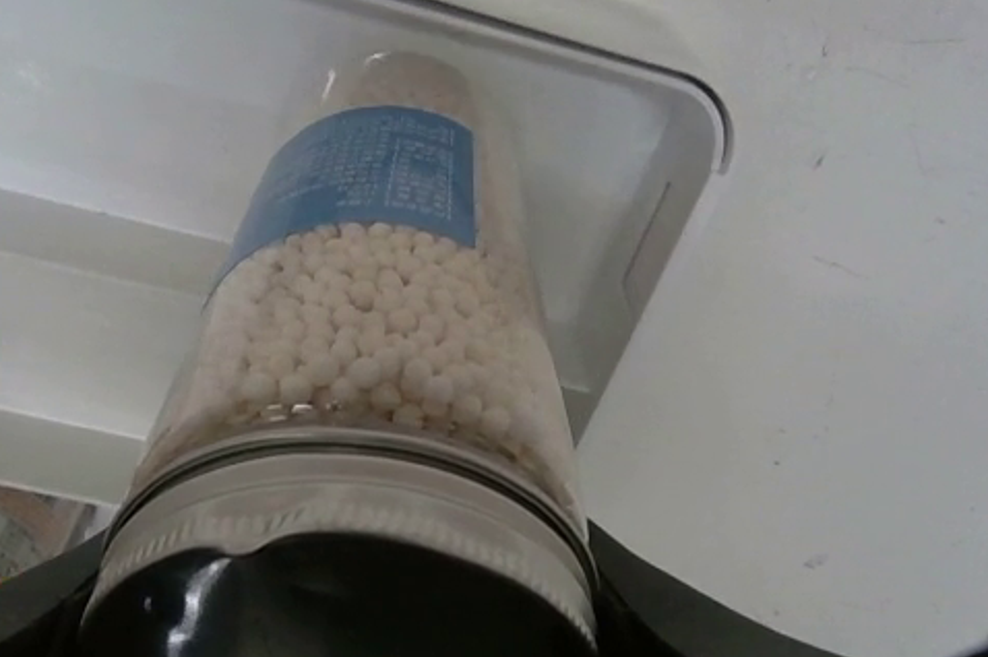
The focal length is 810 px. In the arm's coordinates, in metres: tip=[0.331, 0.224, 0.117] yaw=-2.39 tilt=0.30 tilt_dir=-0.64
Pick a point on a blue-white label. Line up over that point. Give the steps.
Blue-white label: at (375, 176)
Going straight down, the gripper lands at: (365, 497)
Error right in the picture ≈ 0.000 m
Error up in the picture ≈ 0.053 m
Picture right, in the arm's axes = (cos(yaw), sin(yaw)) = (cos(-2.39), sin(-2.39)) = (-0.731, -0.683)
Picture up, in the arm's axes = (-sin(yaw), cos(yaw)) = (0.683, -0.731)
Move = error right × picture right + error up × picture up = 0.000 × (-0.731, -0.683) + 0.053 × (0.683, -0.731) = (0.036, -0.039) m
New position = tip + move = (0.331, 0.224) + (0.036, -0.039) = (0.367, 0.185) m
Distance to move = √(0.036² + (-0.039)²) = 0.053 m
Lined up already (within 0.02 m)? 0.053 ≥ 0.02, so no
